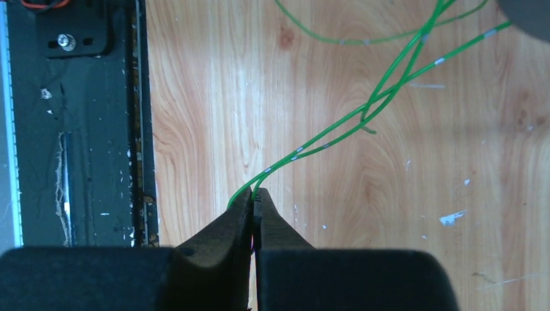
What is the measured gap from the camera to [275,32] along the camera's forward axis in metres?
0.233

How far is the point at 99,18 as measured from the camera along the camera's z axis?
0.251 m

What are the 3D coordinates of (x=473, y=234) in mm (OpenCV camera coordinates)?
(137, 54, 217)

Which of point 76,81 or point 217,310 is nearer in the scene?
point 217,310

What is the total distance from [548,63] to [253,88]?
0.195 meters

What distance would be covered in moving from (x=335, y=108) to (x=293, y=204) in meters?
0.078

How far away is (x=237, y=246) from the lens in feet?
0.265

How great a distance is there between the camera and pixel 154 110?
0.257 meters

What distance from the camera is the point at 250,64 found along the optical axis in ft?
0.783

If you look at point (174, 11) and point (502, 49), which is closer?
point (502, 49)

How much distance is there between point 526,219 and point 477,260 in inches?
1.62

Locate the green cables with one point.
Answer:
(370, 105)

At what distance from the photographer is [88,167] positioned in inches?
10.71

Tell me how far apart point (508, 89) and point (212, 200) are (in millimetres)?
224

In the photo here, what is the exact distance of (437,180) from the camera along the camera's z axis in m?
0.219

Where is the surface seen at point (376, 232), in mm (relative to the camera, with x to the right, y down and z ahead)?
(74, 57, 230)

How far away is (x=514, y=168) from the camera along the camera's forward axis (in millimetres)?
209

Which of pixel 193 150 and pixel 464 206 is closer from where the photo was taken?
pixel 464 206
